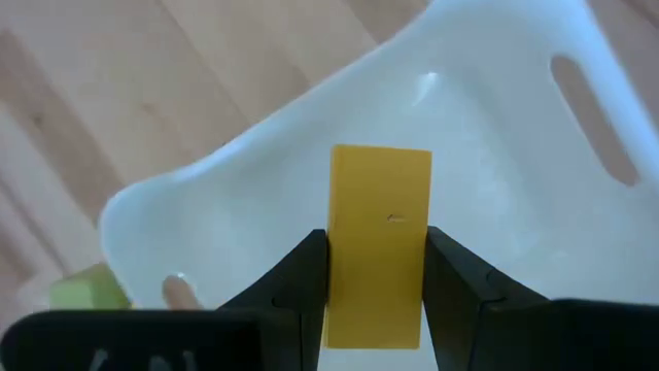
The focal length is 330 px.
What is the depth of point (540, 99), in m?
0.179
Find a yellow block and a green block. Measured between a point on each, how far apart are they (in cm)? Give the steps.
Yellow block: pixel (381, 175), depth ≈ 9.1 cm
Green block: pixel (90, 290), depth ≈ 20.5 cm
Difference in the image plane ≈ 17.8 cm
Depth difference = 20.5 - 9.1 = 11.4 cm
Distance = √(difference in the image plane² + depth difference²) = √(17.8² + 11.4²) = 21.1 cm
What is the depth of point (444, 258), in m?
0.081
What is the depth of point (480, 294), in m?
0.063
